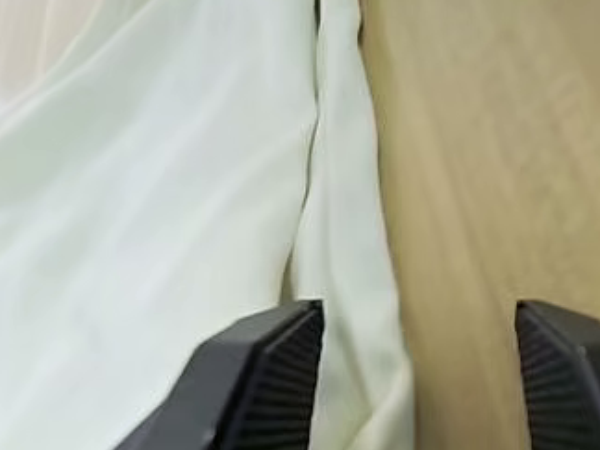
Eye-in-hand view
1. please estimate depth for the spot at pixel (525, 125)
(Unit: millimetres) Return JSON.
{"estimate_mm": 129}
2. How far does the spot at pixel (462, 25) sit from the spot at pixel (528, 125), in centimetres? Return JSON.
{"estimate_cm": 4.3}
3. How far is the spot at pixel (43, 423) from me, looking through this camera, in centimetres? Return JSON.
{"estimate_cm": 16.2}
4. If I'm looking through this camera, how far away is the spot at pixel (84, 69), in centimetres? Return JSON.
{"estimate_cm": 24.9}
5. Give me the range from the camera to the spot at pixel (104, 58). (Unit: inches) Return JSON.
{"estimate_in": 9.4}
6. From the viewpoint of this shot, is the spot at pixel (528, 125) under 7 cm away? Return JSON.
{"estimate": false}
